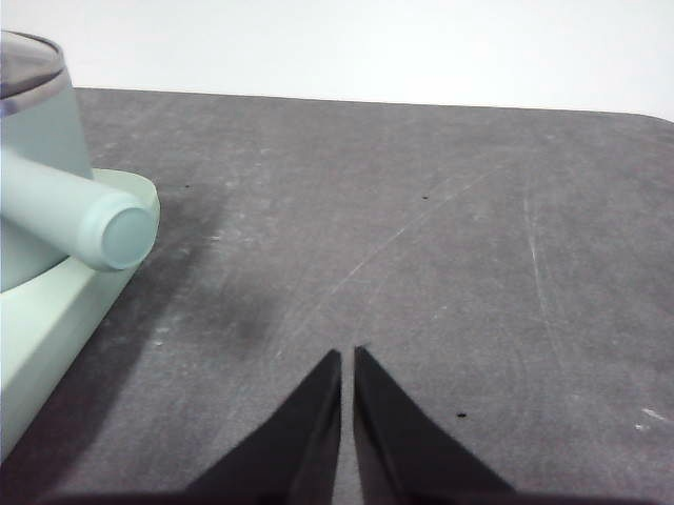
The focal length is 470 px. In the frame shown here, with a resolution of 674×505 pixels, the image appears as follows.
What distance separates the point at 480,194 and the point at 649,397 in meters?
0.239

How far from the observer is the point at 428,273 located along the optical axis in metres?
0.349

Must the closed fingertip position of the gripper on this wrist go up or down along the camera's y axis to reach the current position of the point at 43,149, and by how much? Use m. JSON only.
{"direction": "up", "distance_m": 0.078}

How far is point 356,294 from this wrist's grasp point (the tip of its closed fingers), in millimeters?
202

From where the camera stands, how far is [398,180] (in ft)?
1.551

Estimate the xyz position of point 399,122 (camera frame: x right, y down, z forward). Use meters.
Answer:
(0.070, -0.166, 0.613)

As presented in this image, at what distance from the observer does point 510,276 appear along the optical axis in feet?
1.143

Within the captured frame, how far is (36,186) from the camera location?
0.192 m

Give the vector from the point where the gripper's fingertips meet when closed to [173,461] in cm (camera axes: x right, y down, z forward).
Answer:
(-8.1, 6.8, 9.8)

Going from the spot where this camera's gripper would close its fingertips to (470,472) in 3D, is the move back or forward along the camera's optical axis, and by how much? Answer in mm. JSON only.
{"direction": "back", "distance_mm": 53}

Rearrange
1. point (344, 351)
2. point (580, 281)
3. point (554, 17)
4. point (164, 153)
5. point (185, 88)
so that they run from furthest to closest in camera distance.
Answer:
point (185, 88) > point (554, 17) > point (164, 153) > point (580, 281) > point (344, 351)

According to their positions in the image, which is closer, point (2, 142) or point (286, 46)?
point (2, 142)

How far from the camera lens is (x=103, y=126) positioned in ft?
1.825

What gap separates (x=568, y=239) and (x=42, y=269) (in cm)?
37.0

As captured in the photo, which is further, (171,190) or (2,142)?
(171,190)

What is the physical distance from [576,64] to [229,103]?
1.527 feet

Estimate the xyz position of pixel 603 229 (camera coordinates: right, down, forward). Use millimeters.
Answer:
(221, -18, 408)

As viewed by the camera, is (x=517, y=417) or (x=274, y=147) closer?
(x=517, y=417)

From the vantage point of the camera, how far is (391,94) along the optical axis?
26.29 inches

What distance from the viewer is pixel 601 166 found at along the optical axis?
1.700ft

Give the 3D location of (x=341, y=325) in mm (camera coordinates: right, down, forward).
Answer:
(-2, 47, 300)

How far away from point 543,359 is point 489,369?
36 mm

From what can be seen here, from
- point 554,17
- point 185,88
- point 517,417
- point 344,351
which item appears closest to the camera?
point 517,417

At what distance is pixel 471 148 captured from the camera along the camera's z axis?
0.549 metres

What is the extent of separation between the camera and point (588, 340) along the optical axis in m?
0.296

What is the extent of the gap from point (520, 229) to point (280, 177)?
22.9 centimetres

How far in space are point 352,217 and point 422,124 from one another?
0.260 m
